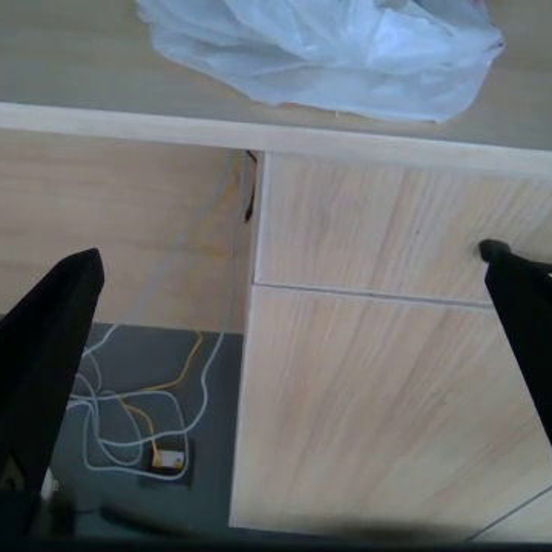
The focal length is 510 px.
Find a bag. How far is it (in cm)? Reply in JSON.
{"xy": [376, 59], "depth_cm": 24.9}
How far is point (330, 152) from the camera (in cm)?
29.9
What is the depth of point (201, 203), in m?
0.926
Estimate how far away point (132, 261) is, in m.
1.064
